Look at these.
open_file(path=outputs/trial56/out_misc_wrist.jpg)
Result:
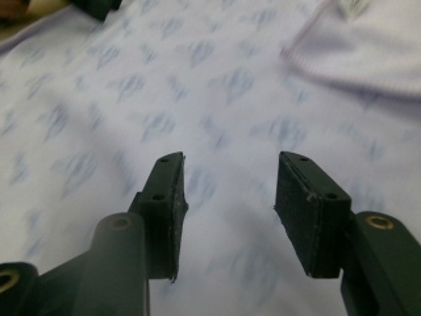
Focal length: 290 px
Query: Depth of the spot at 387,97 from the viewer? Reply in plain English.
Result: About 179 millimetres from the camera.
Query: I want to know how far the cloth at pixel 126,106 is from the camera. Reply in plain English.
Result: It's about 209 millimetres away.
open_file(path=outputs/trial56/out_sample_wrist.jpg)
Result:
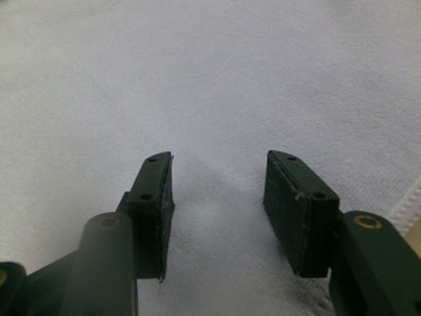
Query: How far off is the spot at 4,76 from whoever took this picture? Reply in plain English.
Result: The depth is 200 millimetres.
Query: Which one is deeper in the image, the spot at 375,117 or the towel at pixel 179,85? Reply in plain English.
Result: I'd go with the towel at pixel 179,85.
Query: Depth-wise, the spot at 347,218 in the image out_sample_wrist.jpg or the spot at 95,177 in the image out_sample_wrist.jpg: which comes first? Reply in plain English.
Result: That's the spot at 347,218 in the image out_sample_wrist.jpg.
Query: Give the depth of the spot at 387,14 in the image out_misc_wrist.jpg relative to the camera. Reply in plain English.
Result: About 215 millimetres.
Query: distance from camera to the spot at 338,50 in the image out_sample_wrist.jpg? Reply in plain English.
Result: The camera is 171 millimetres from the spot at 338,50 in the image out_sample_wrist.jpg.
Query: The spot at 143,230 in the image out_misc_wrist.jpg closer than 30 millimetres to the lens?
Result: no
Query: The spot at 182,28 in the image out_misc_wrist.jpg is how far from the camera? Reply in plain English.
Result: The camera is 254 millimetres from the spot at 182,28 in the image out_misc_wrist.jpg.
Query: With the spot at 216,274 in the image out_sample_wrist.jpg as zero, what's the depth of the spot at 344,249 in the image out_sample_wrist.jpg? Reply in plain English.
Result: About -54 millimetres.
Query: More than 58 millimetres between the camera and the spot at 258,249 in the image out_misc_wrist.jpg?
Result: yes
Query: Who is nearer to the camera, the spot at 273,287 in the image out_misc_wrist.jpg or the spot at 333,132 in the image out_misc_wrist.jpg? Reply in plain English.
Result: the spot at 273,287 in the image out_misc_wrist.jpg
